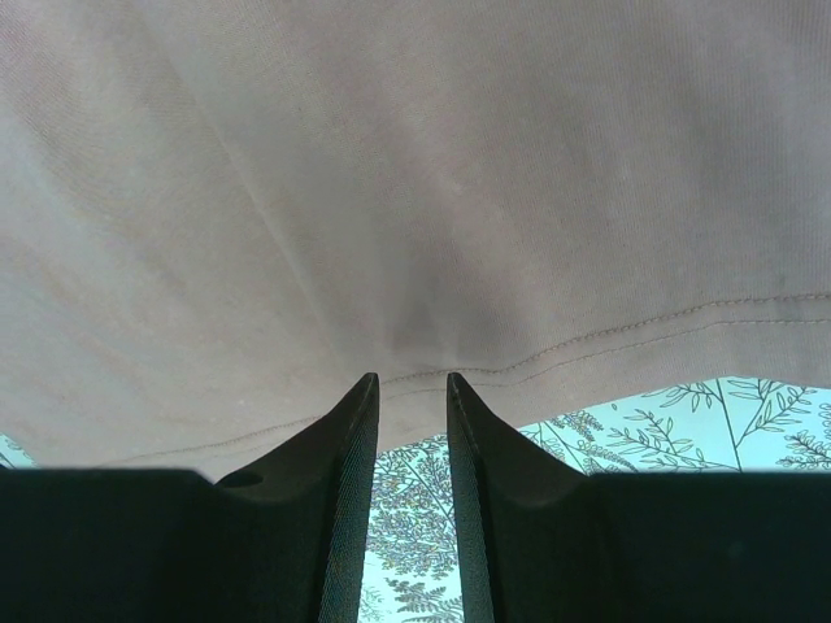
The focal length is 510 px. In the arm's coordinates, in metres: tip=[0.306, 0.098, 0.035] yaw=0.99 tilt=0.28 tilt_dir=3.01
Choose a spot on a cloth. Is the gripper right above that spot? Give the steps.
Cloth: pixel (269, 201)
Going straight down, the gripper lands at: (421, 333)
Offset right in the picture: about -0.044 m
Offset up in the picture: about 0.044 m
Picture right, in the arm's axes = (cos(yaw), sin(yaw)) = (cos(0.99), sin(0.99)) = (0.549, 0.836)
Picture up, in the arm's axes = (-sin(yaw), cos(yaw)) = (-0.836, 0.549)
Move = offset right * picture right + offset up * picture up = -0.044 * (0.549, 0.836) + 0.044 * (-0.836, 0.549) = (-0.061, -0.013) m
New position = tip + move = (0.306, 0.098) + (-0.061, -0.013) = (0.245, 0.085) m
Distance to move = sqrt((-0.061)^2 + (-0.013)^2) = 0.062 m
Lined up (within 0.02 m)? 0.062 >= 0.02, so no
